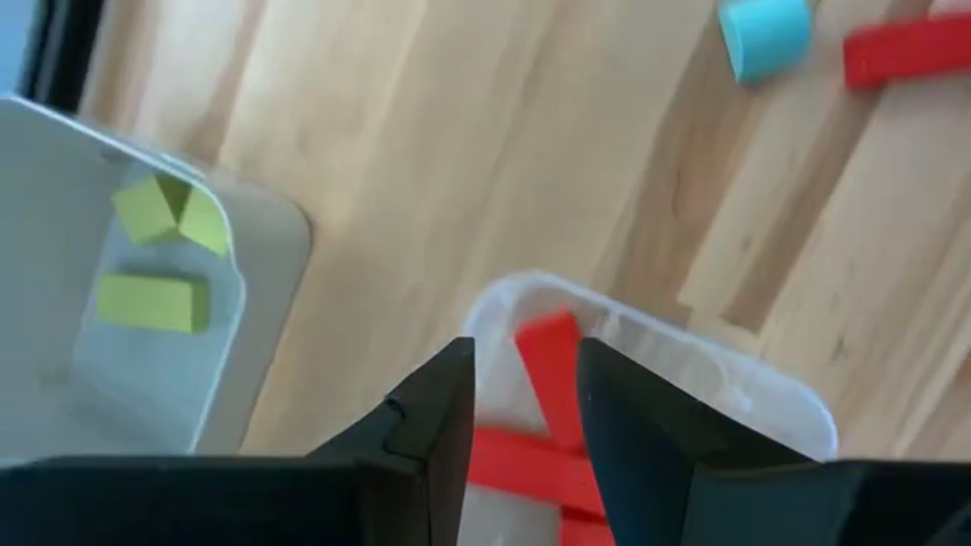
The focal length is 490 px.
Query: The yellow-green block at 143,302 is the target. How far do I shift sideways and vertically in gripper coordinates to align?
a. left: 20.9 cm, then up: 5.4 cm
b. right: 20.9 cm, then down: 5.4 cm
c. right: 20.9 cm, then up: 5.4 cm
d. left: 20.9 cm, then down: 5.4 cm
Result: d.
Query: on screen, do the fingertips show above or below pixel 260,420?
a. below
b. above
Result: b.
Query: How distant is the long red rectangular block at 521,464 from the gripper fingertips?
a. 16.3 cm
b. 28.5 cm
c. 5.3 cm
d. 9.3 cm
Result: a.
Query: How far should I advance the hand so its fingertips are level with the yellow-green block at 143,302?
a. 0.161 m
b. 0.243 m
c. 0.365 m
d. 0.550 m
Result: a.
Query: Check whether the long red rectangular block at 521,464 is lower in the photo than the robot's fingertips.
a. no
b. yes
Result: b.
